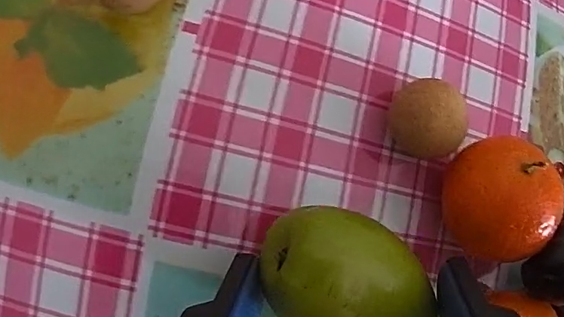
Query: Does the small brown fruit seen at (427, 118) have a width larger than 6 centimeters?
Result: nope
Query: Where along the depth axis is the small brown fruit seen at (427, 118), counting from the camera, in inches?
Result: 5.3 inches
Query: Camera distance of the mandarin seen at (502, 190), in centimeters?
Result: 13.0 centimeters
